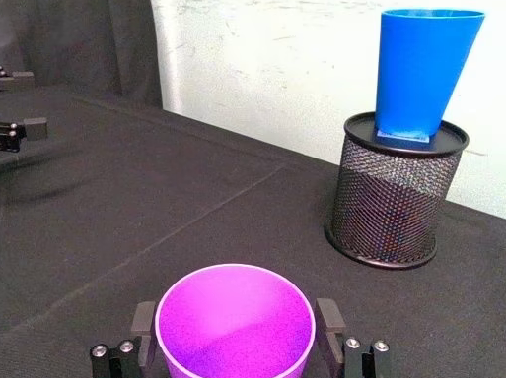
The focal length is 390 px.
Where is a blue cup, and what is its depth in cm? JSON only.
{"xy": [426, 44], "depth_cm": 24.5}
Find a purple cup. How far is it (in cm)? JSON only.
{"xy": [235, 325], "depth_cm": 17.2}
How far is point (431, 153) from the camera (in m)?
0.251
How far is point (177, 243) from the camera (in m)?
0.334
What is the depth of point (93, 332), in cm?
25.3
